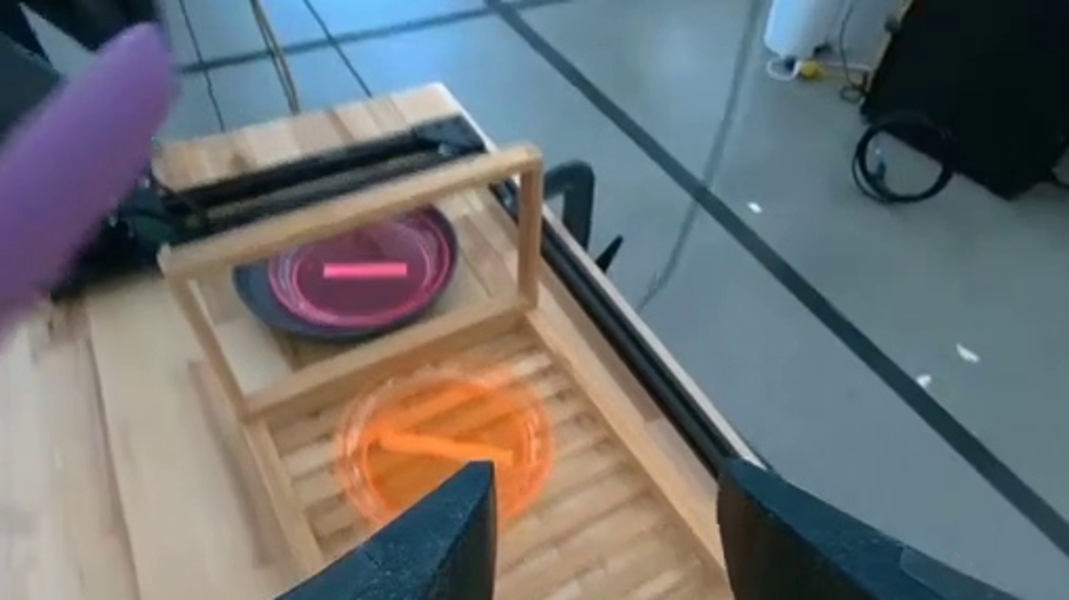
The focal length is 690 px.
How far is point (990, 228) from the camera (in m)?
2.19
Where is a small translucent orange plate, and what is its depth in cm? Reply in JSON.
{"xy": [442, 441], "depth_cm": 52.3}
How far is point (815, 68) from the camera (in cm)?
274.9
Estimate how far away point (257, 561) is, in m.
0.46
